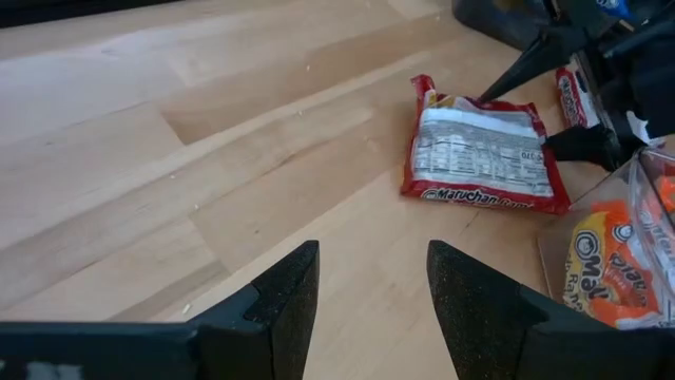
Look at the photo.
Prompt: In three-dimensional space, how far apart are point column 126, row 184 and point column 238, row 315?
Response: 189 mm.

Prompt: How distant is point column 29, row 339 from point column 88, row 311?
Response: 171 mm.

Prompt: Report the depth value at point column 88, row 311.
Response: 171 mm.

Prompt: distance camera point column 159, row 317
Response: 180 mm.

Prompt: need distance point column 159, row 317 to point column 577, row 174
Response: 398 mm.

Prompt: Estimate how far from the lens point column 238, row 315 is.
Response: 61 mm.

